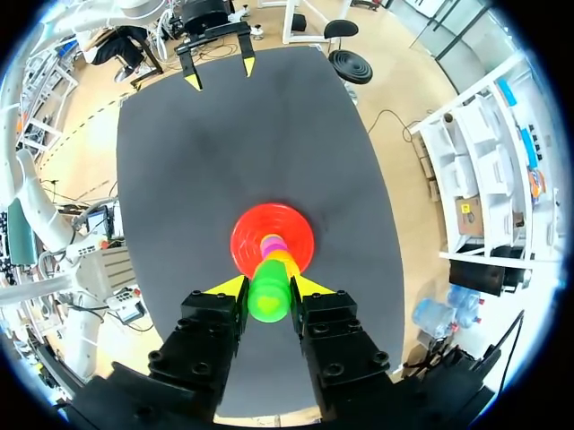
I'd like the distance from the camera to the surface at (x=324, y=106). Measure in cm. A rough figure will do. 42 cm
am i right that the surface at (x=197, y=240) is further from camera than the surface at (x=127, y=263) No
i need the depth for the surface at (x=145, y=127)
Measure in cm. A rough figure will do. 40 cm
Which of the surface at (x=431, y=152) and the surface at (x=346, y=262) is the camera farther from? The surface at (x=431, y=152)
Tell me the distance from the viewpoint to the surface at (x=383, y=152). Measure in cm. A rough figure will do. 120 cm
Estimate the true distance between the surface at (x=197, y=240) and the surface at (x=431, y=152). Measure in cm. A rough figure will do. 160 cm
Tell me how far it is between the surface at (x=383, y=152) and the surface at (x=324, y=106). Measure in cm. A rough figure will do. 104 cm
